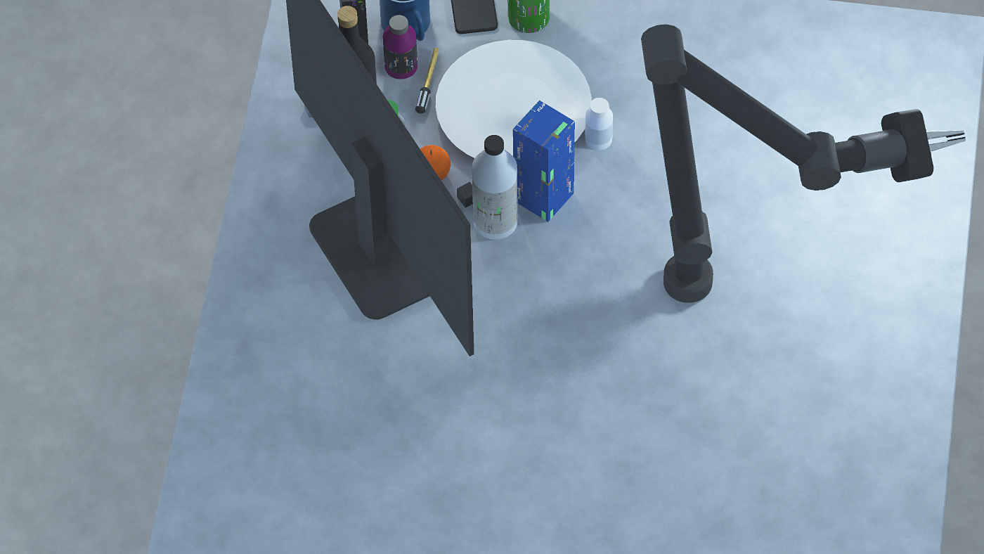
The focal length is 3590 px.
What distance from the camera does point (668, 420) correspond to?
544.7cm

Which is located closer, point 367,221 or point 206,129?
point 367,221

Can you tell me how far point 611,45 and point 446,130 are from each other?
324mm

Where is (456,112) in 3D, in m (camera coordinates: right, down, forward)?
(-0.057, -0.263, 5.751)

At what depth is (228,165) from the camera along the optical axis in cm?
668.9

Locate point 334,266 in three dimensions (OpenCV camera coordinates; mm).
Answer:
(-246, -17, 5596)

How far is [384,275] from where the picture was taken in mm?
5584

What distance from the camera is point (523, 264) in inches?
220.63

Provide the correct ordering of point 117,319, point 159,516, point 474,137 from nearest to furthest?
point 159,516
point 474,137
point 117,319

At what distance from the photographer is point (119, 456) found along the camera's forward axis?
6.349 metres

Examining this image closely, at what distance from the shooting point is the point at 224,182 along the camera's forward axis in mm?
6668

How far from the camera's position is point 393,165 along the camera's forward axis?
17.476 feet

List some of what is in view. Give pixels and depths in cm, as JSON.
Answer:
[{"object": "bottle", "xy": [400, 48], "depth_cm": 573.5}, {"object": "monitor", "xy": [394, 187], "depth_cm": 537.8}]

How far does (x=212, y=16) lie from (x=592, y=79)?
4.266 feet

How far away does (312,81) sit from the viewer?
555.4cm

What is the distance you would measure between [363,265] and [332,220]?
3.91 inches

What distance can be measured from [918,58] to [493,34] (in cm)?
69.1

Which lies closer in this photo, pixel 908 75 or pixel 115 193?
pixel 908 75
